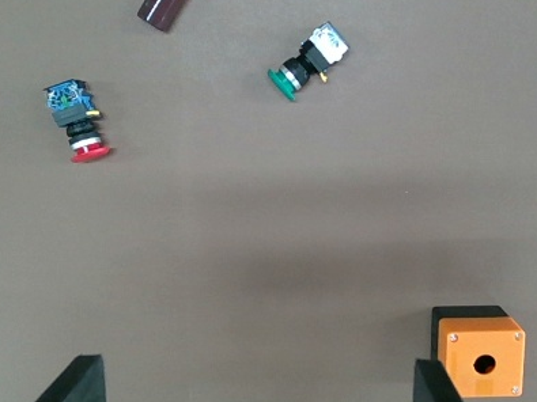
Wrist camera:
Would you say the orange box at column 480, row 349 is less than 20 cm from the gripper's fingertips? No
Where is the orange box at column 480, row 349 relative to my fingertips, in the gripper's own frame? Right by 19.2 cm, down by 14.8 cm and forward by 33.2 cm
